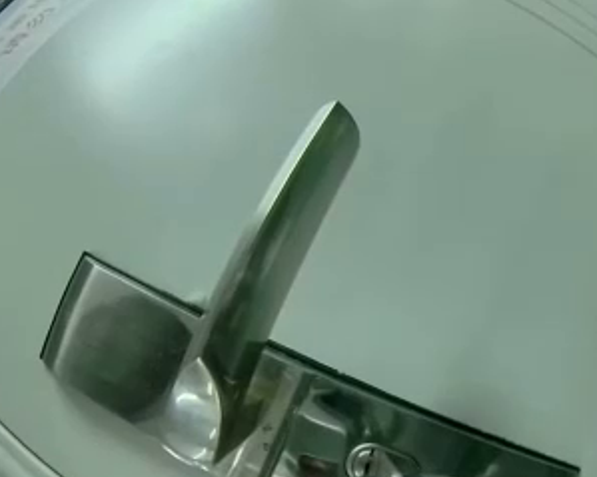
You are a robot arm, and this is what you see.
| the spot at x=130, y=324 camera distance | 15.3 centimetres |
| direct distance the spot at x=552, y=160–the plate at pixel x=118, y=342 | 29.5 centimetres |
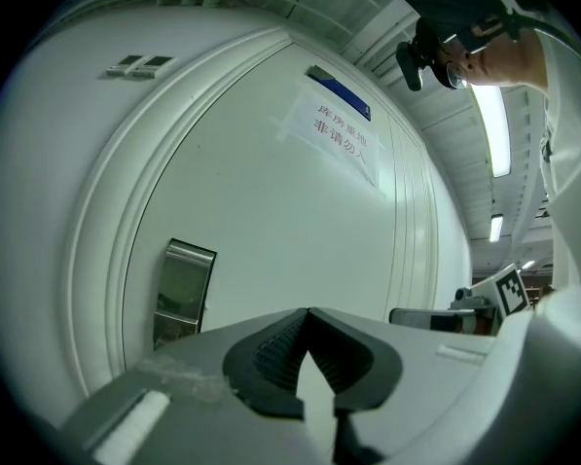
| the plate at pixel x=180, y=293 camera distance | 17.5 centimetres |
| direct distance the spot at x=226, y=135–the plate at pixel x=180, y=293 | 26.6 centimetres |
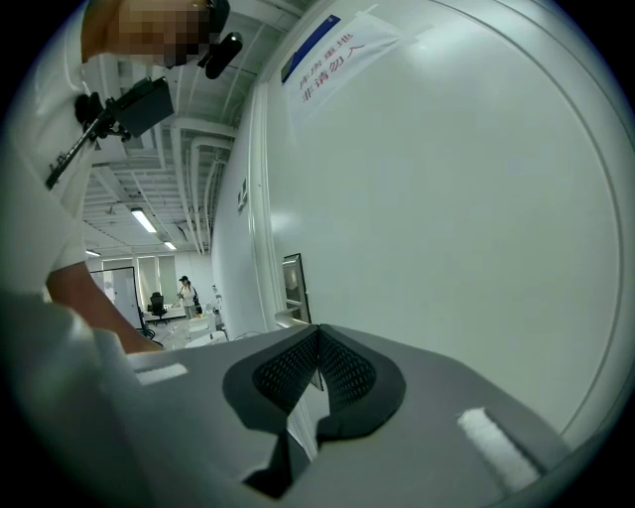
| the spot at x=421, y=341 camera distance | 13.2 centimetres |
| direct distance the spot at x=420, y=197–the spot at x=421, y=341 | 15.4 centimetres |
